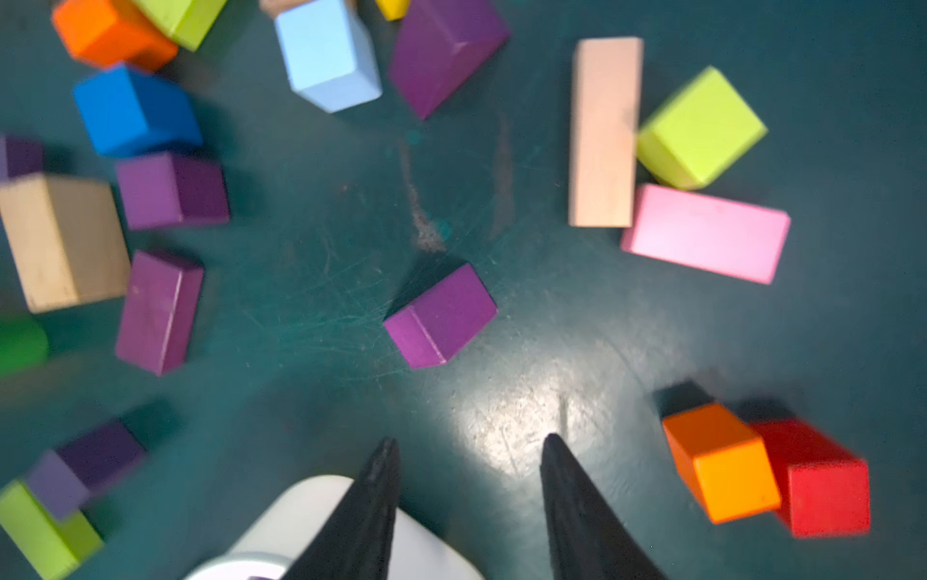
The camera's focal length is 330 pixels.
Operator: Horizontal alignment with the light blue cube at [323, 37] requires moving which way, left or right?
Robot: left
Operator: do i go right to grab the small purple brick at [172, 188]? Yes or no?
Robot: no
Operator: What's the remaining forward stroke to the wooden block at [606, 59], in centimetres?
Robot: 10 cm
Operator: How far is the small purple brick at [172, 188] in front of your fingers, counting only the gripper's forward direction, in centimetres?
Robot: 9 cm
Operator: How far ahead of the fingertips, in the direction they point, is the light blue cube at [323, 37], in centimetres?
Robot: 10 cm
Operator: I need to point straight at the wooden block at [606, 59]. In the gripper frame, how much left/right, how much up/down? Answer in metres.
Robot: right 0.06 m / up 0.10 m
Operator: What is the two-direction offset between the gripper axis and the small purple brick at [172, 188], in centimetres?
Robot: left 14 cm / up 5 cm
